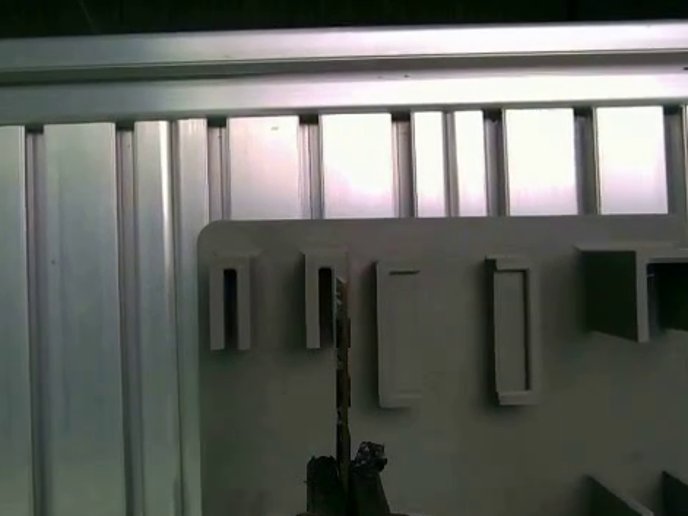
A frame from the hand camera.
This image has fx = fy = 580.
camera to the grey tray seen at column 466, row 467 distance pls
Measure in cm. 25 centimetres
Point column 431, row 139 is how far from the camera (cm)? 25 centimetres
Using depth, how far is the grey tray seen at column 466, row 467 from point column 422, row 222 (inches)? 4 inches
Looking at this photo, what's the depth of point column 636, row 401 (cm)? 25 centimetres
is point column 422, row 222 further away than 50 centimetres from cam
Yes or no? no
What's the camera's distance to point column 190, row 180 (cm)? 24 centimetres
